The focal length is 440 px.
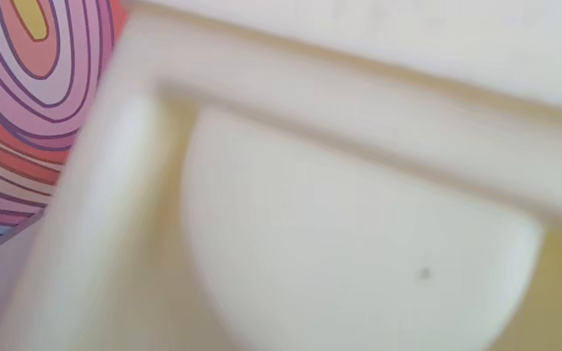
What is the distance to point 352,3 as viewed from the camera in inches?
2.13

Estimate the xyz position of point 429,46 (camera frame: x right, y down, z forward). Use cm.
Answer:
(1.8, -1.5, 5.0)

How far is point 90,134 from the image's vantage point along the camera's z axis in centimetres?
7.1

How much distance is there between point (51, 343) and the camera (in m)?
0.076

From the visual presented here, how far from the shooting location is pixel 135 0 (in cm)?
6.8

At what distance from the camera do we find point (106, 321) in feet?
0.256

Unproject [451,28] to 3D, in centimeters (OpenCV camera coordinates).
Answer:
(2.1, -1.7, 4.9)

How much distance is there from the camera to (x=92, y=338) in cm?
7.8

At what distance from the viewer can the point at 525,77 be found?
47 mm

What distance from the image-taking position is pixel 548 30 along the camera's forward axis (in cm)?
4.6

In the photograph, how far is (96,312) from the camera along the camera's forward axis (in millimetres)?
77
